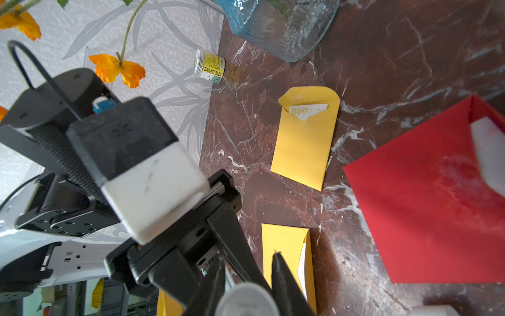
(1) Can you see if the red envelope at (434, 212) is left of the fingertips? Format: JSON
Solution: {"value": false}
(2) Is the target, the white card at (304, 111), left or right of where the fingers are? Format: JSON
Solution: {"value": "right"}
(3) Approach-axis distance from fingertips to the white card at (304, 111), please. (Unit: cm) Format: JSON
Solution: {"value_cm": 20.8}
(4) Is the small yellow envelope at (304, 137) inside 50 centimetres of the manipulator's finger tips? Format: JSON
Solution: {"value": true}
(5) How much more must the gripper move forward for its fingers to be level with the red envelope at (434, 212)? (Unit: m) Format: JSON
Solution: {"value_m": 0.048}
